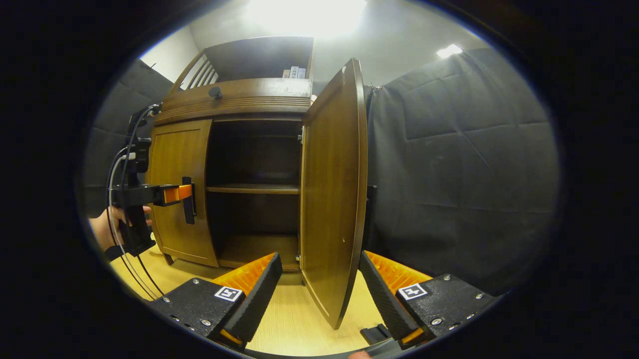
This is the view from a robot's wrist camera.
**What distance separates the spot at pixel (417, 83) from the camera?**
Approx. 65.4 centimetres

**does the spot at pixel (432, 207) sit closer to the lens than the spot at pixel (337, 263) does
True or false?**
False

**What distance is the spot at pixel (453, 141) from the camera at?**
Approx. 49.3 centimetres

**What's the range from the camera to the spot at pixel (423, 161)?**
Approx. 63.9 centimetres

